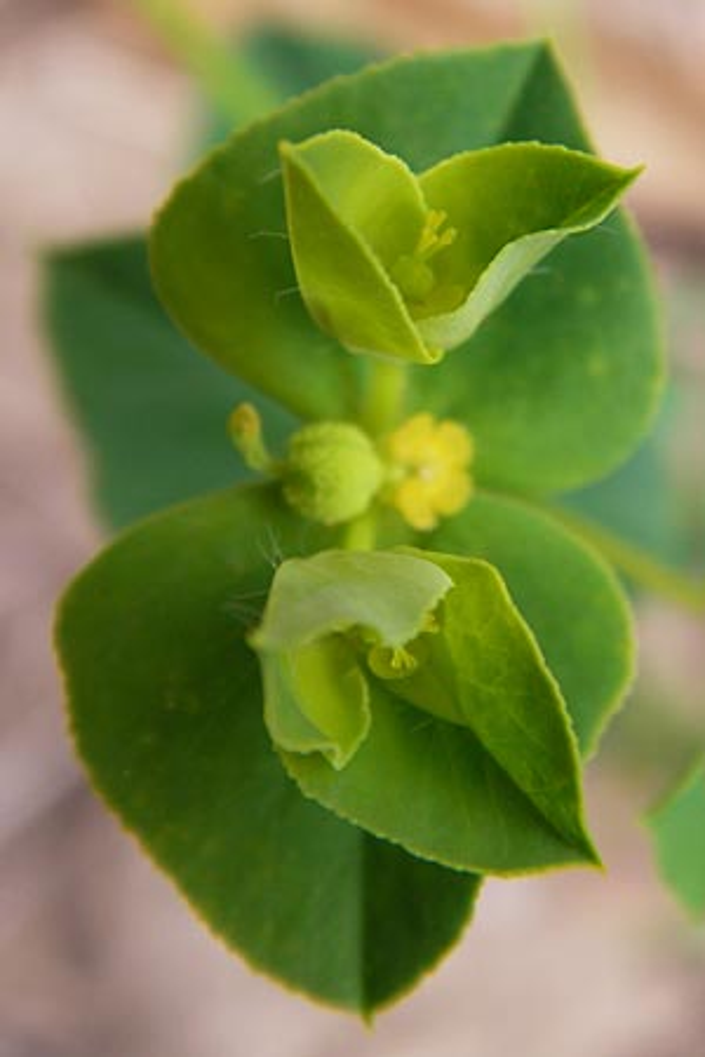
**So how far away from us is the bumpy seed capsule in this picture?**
Looking through the camera, the bumpy seed capsule is about 0.065 m away.

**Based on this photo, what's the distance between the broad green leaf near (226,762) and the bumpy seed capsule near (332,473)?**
The direct distance between the broad green leaf near (226,762) and the bumpy seed capsule near (332,473) works out to 0.008 m.

